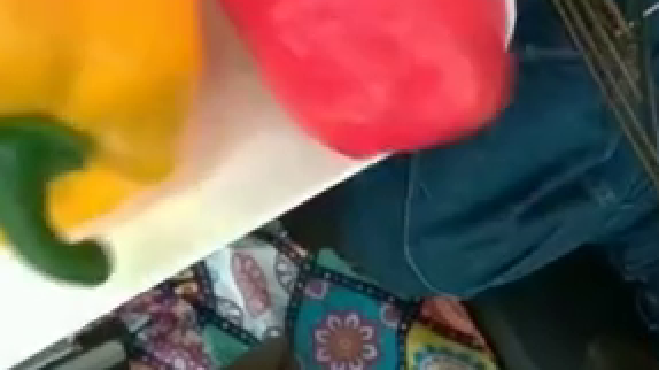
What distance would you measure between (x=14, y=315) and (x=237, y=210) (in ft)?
0.190

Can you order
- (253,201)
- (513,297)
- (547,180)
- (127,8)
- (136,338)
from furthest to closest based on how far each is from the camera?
(136,338) > (513,297) > (547,180) > (253,201) > (127,8)

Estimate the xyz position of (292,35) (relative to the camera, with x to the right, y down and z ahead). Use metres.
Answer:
(-0.006, -0.024, 0.124)

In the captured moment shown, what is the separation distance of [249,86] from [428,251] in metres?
0.294

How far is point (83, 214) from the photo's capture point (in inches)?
5.42

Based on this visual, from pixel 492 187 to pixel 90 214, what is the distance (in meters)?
0.307

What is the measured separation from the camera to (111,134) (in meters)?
0.125

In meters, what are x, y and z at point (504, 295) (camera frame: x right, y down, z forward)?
(0.138, 0.087, 0.581)

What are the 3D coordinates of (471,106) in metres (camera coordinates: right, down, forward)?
(0.024, -0.013, 0.128)

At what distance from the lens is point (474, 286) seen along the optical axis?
463 mm

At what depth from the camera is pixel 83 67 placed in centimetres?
11.4

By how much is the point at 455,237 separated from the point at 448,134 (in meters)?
0.304

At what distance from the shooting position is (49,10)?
10.9 cm

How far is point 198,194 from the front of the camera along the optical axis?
0.160m

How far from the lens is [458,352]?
5.766 ft

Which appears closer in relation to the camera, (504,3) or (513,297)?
(504,3)

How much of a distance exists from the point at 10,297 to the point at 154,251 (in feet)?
0.122

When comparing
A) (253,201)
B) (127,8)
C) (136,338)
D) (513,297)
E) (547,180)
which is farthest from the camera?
(136,338)

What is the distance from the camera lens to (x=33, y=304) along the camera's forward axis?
0.545 ft

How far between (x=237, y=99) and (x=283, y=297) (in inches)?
74.57

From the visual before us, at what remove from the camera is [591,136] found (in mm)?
409

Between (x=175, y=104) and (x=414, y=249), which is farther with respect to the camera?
(x=414, y=249)
